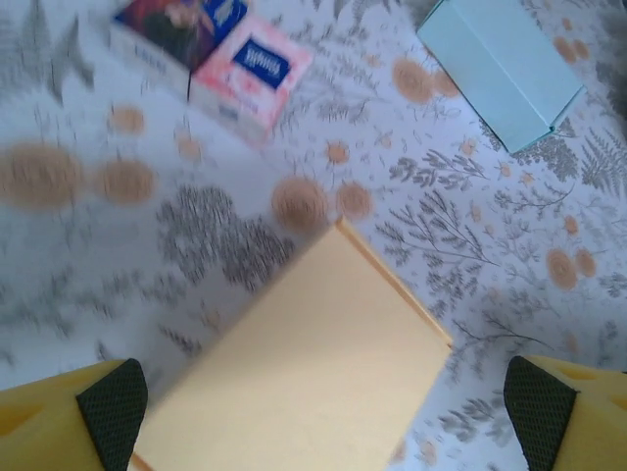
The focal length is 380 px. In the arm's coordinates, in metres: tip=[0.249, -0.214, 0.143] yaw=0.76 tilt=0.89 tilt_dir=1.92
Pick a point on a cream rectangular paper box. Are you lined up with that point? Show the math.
Cream rectangular paper box: at (316, 385)
Going straight down, the gripper lands at: (236, 375)
Offset right in the image ≈ 0.039 m
Offset up in the image ≈ -0.005 m
Image right, in the arm's axes = (cos(yaw), sin(yaw)) = (cos(0.76), sin(0.76)) = (0.725, 0.689)
Image up, in the arm's axes = (-sin(yaw), cos(yaw)) = (-0.689, 0.725)
Move = offset right × image right + offset up × image up = 0.039 × (0.725, 0.689) + (-0.005) × (-0.689, 0.725) = (0.032, 0.023) m
Goal = tip + move = (0.249, -0.214) + (0.032, 0.023) = (0.281, -0.191) m
Length of the move = √(0.032² + 0.023²) = 0.039 m
Lined up (within 0.02 m)? 0.039 ≥ 0.02, so no
